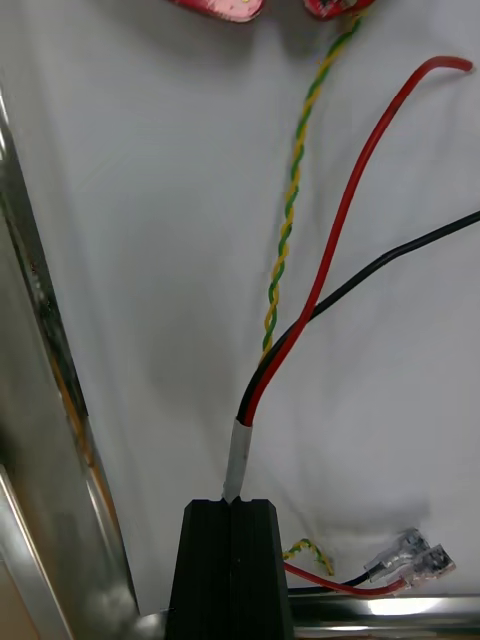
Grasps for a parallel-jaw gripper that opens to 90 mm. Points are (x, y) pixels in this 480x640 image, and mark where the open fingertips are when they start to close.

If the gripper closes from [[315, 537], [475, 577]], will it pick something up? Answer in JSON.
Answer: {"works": true}

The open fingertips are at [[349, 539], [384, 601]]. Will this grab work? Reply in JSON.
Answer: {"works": true}

